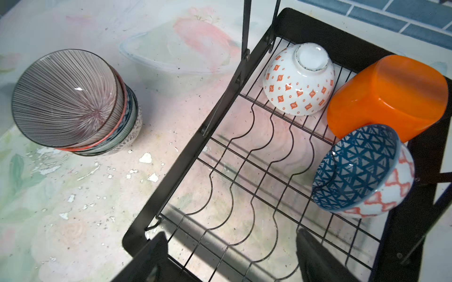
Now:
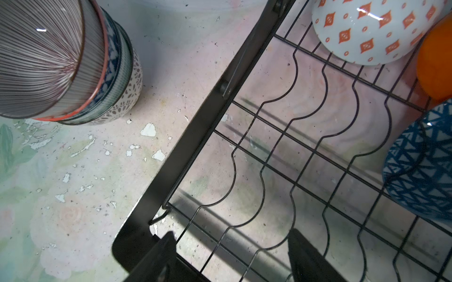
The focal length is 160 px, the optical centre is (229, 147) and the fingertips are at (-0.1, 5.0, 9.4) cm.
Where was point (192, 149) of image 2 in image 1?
[180, 172]
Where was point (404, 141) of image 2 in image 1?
[324, 164]
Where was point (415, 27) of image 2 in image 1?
[317, 97]
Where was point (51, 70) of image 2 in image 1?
[73, 118]
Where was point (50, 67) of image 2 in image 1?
[73, 116]
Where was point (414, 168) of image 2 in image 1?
[330, 182]
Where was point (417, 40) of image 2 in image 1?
[323, 102]
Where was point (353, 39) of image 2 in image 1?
[285, 101]
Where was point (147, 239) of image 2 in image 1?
[143, 242]
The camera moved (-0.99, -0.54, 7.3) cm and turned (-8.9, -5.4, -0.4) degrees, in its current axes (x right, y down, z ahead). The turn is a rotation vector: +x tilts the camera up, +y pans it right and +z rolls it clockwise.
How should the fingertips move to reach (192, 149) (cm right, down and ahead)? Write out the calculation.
In image 1: (180, 172)
Lens distortion: small
With the camera's turn undone = (180, 172) rotated by (8.9, 5.4, 0.4) degrees = (196, 146)
Parallax in x = 196 - 192 = 4 px, too small to triangulate
Estimated depth ≈ 15.7 cm
Right of the camera = (x - centre x) × depth / focal length = (192 - 229) × 15.7 / 160 = -3.6 cm
Down from the camera = (y - centre y) × depth / focal length = (149 - 147) × 15.7 / 160 = 0.2 cm
From the fingertips = (right, down, depth) - fingertips = (-3.6, 0.2, 15.7) - (-0.1, 5.0, 9.4) = (-3.5, -4.8, 6.3) cm
Would the fingertips close on that exact spot? no
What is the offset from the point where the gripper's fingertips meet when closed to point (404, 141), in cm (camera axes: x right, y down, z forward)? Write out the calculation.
In image 1: (324, 164)
Lens distortion: small
With the camera's turn undone = (324, 164) rotated by (8.9, 5.4, 0.4) degrees = (345, 140)
Parallax in x = 345 - 404 = -59 px
Pixels from centre = 345 - 229 = 116 px
Depth = (focal length × move right - pixels from centre × move ahead) / parallax = (160 × (-0.99) - 116 × 7.3) / (-59) = (-158.4 - 846.8) / (-59) = -1005.2 / (-59) = 17.0 cm
Right of the camera = (x - centre x) × depth / focal length = (404 - 229) × 17.0 / 160 = 18.6 cm
Down from the camera = (y - centre y) × depth / focal length = (141 - 147) × 17.0 / 160 = -0.6 cm
From the fingertips = (right, down, depth) - fingertips = (18.6, -0.6, 17.0) - (-0.1, 5.0, 9.4) = (18.7, -5.6, 7.6) cm
Would the fingertips close on that exact spot? no
